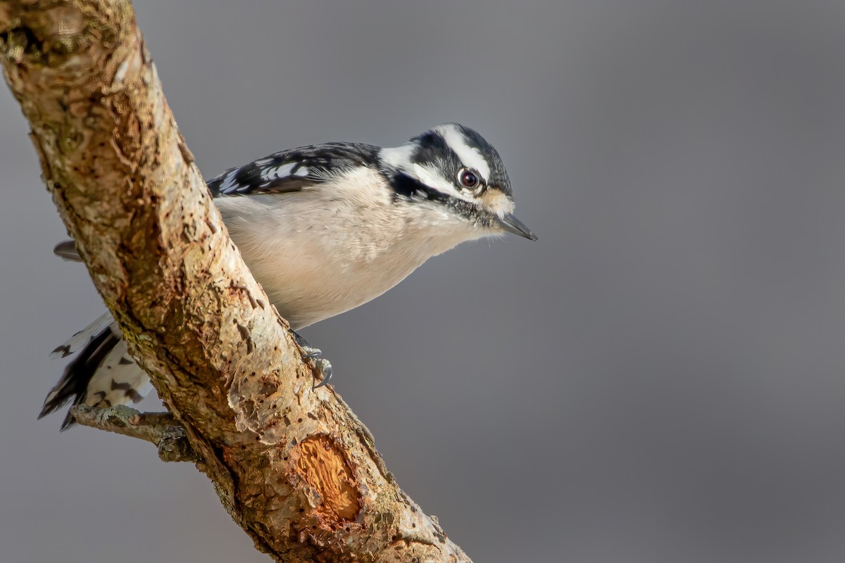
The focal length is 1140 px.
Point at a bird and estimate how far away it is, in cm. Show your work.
Position in the image: (322, 238)
Edges: (42, 407), (495, 153)
Size in the image = √((495 - 42)² + (407 - 153)²) = 519 px
Physical size ≈ 15.0 cm
Depth = focal length × physical size / size in the image = 1140 × 15.0 / 519 = 32.9 cm
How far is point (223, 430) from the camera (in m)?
0.261
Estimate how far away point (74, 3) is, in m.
0.201
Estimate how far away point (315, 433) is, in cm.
27.5
